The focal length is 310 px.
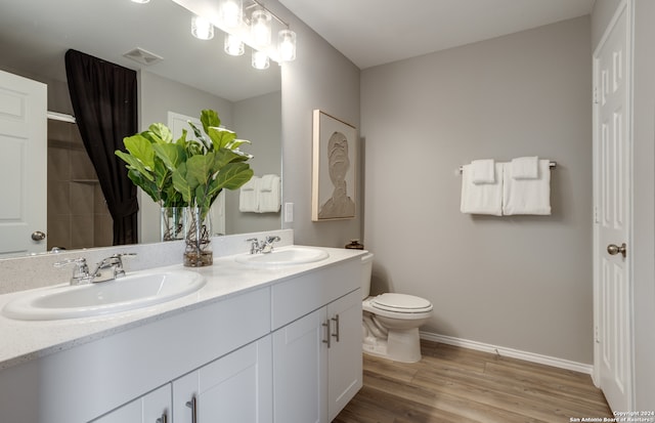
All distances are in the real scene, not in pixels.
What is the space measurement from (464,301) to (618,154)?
142cm

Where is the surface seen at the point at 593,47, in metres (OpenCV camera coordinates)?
(1.71, -1.06, 2.02)

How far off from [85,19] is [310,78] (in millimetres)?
1375

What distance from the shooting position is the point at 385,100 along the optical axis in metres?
2.83

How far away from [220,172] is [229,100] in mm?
585

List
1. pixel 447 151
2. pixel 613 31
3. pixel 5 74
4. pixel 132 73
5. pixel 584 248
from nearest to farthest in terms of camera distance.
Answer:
pixel 5 74 → pixel 132 73 → pixel 613 31 → pixel 584 248 → pixel 447 151

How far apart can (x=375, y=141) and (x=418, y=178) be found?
1.76 ft

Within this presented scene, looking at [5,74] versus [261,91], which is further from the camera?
[261,91]

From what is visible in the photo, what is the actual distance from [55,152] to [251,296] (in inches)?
32.5

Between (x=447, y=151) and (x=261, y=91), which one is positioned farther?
(x=447, y=151)

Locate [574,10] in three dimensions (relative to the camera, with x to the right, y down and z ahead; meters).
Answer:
(1.61, -1.30, 2.04)

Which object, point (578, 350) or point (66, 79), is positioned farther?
point (578, 350)

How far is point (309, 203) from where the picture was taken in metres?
2.26

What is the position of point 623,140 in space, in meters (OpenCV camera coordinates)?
(1.42, -0.34, 1.50)

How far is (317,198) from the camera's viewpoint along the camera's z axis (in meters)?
2.26

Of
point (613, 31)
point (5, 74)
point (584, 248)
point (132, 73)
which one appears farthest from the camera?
point (584, 248)

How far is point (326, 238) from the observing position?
2.45 m

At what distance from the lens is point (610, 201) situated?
171cm

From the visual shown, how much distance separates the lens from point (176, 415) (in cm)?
84

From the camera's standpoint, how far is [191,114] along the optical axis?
1.51 m

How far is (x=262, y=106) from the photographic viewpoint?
6.20ft

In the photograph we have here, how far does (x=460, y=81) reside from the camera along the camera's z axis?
251 centimetres

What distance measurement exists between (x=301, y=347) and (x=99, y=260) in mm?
841
